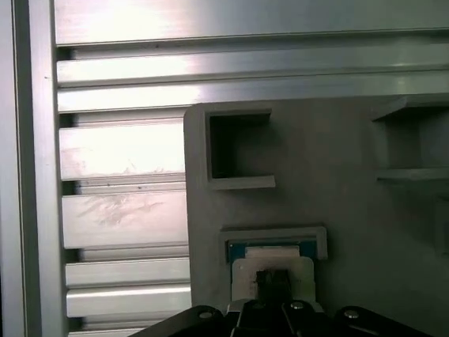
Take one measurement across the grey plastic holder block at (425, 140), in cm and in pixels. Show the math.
Physical size: about 3.8 cm
Opposite edges: (423, 96), (428, 179)
Size in the image = sqrt((428 - 423)^2 + (179 - 96)^2) = 83 px
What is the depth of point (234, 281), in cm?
16.2
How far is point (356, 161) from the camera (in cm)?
17.9
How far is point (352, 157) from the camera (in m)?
0.179
